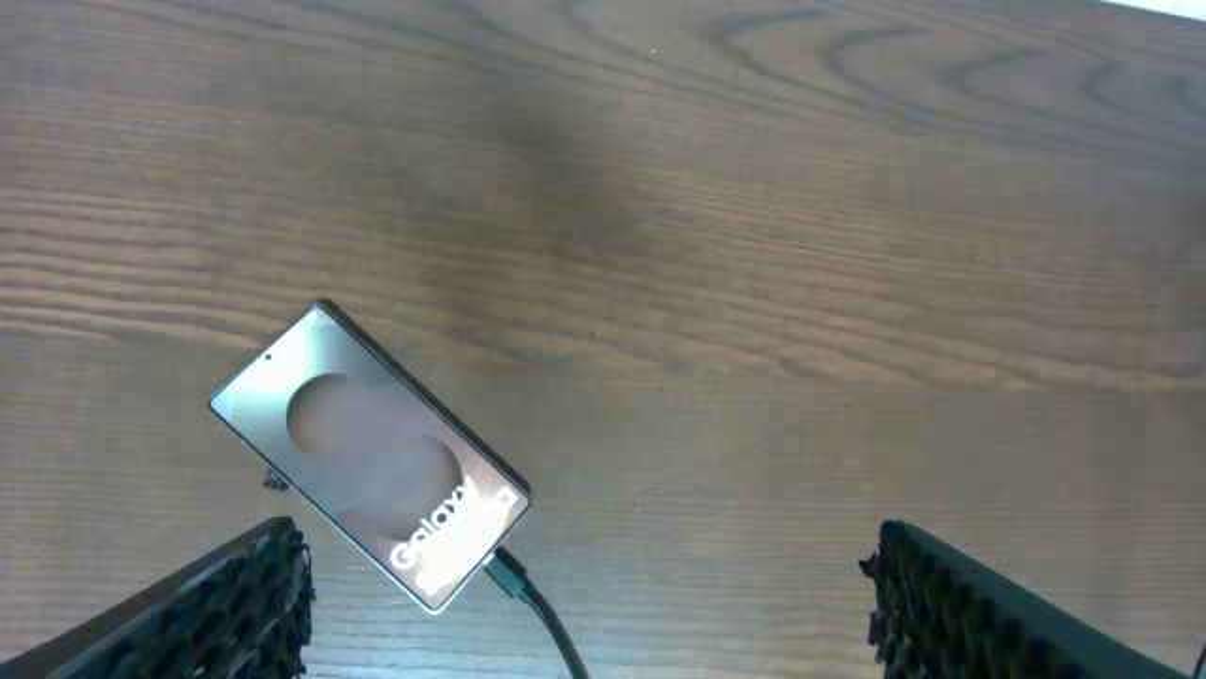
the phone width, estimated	82 millimetres
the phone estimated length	163 millimetres
